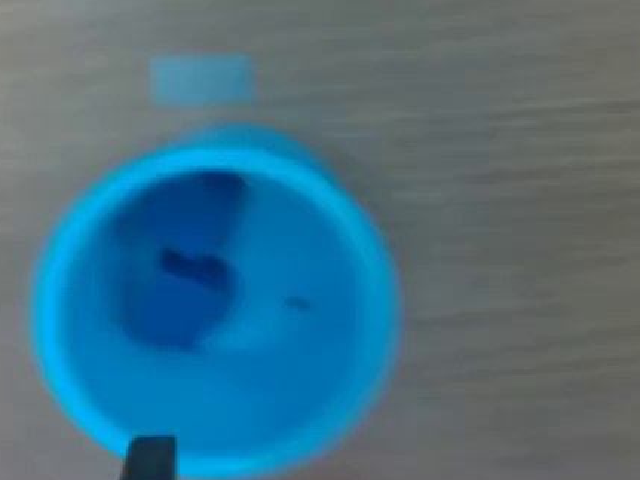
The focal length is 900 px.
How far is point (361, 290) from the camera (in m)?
0.249
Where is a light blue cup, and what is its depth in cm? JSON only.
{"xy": [216, 296], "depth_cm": 31.3}
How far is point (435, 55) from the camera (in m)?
0.303
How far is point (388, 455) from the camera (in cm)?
34.3
